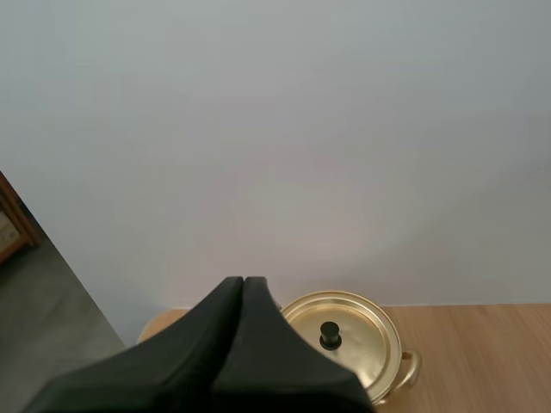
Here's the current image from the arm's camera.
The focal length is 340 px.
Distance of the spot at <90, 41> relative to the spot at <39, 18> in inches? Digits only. 2.1
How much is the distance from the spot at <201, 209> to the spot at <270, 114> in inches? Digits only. 6.8
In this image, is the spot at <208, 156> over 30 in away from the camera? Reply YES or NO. NO
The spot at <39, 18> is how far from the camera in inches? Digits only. 13.5
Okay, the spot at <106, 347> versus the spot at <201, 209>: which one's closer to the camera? spot at <201, 209>
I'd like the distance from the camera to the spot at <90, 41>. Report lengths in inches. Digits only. 13.8
